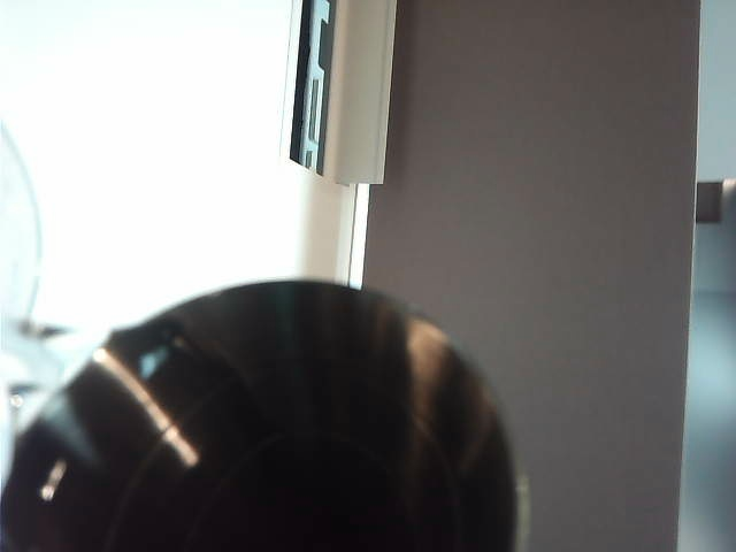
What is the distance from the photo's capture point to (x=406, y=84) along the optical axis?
56.3cm

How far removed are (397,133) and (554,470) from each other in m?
0.365

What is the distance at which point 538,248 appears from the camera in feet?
1.610

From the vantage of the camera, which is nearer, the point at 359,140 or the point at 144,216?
the point at 144,216

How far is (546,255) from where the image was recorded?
1.598ft

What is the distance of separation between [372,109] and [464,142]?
0.104 m

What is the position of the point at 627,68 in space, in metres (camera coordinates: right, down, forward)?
(0.228, -0.186, 0.475)

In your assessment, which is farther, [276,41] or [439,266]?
[439,266]

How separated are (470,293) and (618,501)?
8.51 inches

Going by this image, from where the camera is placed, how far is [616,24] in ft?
1.578

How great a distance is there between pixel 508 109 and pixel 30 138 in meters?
0.403

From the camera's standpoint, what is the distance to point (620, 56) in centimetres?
47.8

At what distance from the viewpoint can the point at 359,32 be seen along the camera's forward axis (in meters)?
0.567

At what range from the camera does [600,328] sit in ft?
1.514

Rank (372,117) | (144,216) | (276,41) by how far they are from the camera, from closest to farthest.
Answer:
1. (144,216)
2. (276,41)
3. (372,117)

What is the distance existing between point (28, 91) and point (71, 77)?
0.028 meters

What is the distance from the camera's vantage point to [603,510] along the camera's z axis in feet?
1.461

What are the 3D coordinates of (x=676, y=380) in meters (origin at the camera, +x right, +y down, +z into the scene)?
(0.249, 0.087, 0.433)

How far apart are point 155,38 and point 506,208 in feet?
1.078

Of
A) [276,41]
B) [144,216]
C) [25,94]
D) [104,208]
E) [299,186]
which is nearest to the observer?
[25,94]

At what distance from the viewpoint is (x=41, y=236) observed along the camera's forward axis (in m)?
0.282

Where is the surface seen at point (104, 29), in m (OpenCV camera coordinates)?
(-0.160, -0.145, 0.311)

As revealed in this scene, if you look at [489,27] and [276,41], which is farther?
[489,27]
